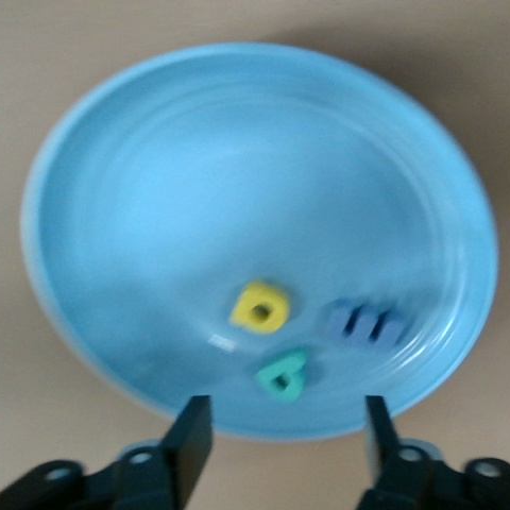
Operator: Before approaching the glossy round blue plate located at column 131, row 213, how far must I move horizontally and vertically to be lined up?
1: right by 7 centimetres, up by 8 centimetres 2: left by 7 centimetres, down by 8 centimetres 3: right by 7 centimetres, down by 8 centimetres 4: left by 7 centimetres, up by 8 centimetres
Robot: 4
Operator: With 1.1 centimetres more along my pointing direction, would I still be short of the glossy round blue plate located at column 131, row 213?
1: Yes 2: No
Robot: 1
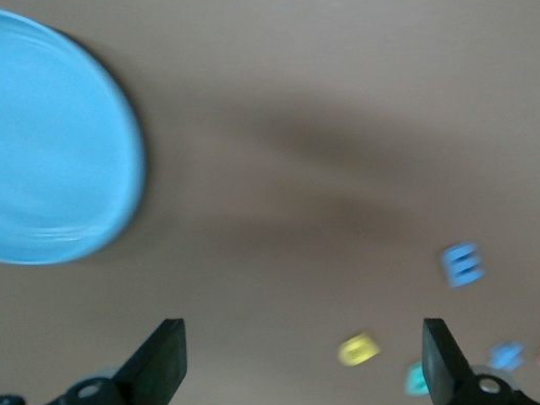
Operator: Before approaching the blue plate located at column 57, row 138, how far must I move horizontally and vertically to be lined up?
1: right by 21 centimetres, down by 8 centimetres 2: left by 21 centimetres, up by 8 centimetres 3: right by 21 centimetres, up by 8 centimetres 4: left by 21 centimetres, down by 8 centimetres
Robot: 2
Operator: With 10 centimetres more along my pointing direction, would I still be short of the blue plate located at column 57, row 138?
1: Yes 2: No
Robot: 1
